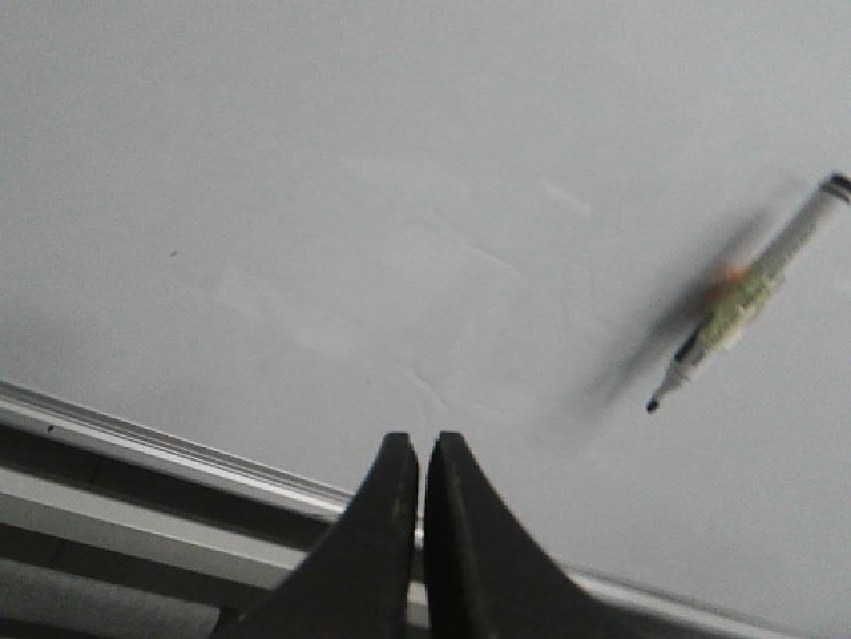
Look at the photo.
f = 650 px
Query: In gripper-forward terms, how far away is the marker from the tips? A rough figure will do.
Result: 17 cm
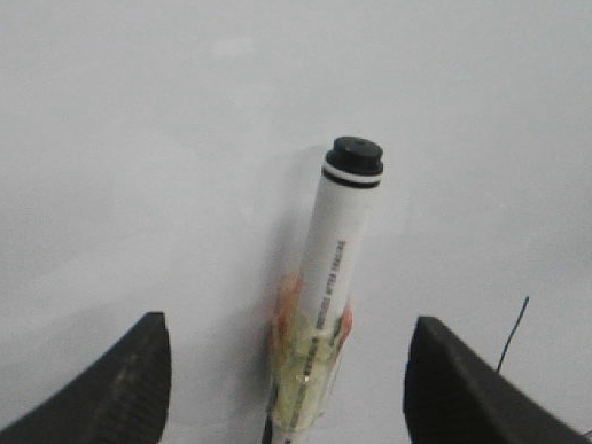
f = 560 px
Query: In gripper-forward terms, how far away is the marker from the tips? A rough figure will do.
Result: 3 cm
